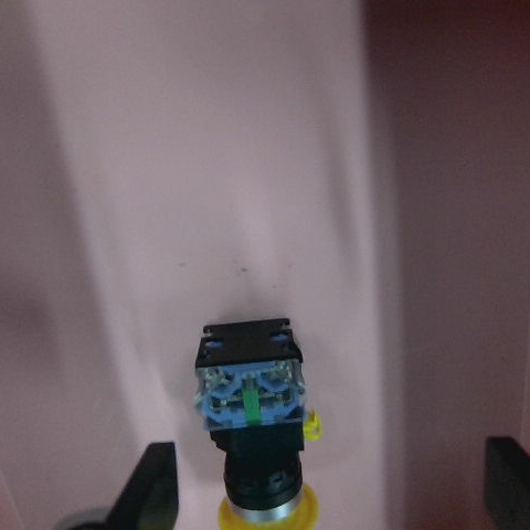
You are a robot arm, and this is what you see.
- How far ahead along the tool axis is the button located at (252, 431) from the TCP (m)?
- about 0.009 metres
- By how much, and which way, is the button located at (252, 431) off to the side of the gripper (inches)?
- 1.0 inches to the left
